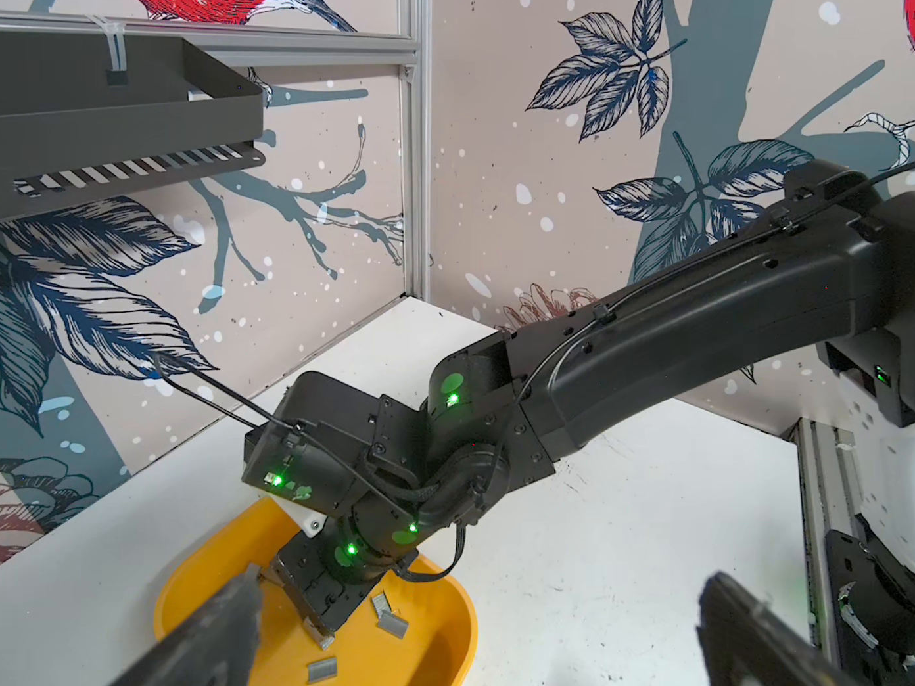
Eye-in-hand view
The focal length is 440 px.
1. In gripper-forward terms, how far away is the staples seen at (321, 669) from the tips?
15.9cm
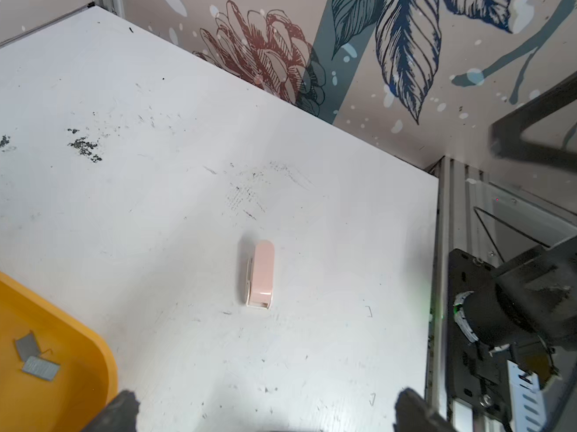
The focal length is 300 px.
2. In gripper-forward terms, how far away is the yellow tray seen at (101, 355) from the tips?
9.6cm
